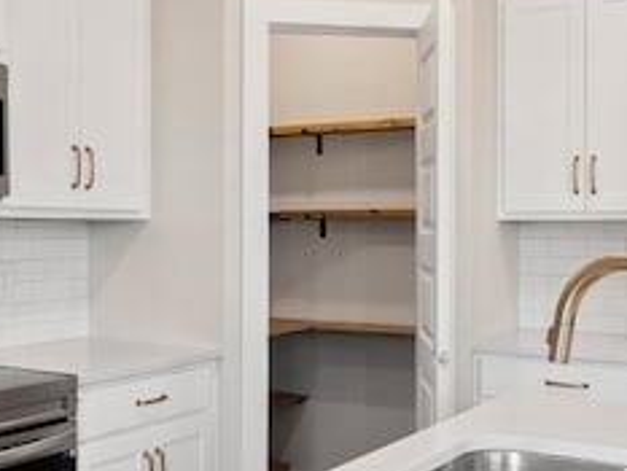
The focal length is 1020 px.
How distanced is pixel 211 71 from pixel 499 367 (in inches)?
57.5

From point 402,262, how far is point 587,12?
1.37 meters

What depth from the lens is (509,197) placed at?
13.0ft

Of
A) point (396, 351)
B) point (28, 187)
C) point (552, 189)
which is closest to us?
point (28, 187)

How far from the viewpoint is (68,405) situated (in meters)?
2.75

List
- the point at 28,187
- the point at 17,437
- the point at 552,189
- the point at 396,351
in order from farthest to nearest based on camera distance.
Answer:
the point at 396,351, the point at 552,189, the point at 28,187, the point at 17,437

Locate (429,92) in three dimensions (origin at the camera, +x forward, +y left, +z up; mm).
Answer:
(3489, -382, 480)

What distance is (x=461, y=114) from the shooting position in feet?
12.4

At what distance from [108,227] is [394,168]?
1.47 metres

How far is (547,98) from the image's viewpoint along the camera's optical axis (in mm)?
3898

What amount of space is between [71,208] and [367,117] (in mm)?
1800

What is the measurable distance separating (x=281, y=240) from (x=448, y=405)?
5.70ft

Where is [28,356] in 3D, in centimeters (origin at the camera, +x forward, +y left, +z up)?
(320, 92, -39)

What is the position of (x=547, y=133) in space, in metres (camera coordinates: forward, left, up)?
(3.89, -0.86, 0.38)

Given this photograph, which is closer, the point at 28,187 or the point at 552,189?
the point at 28,187

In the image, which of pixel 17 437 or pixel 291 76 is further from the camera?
pixel 291 76

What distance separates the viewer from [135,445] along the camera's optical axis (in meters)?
3.08

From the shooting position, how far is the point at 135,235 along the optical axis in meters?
3.66

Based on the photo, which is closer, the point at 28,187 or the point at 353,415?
the point at 28,187

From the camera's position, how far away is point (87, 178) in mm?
3347

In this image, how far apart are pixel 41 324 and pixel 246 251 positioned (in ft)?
2.55

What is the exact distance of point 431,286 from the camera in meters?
3.44

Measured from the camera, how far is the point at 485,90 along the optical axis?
390cm
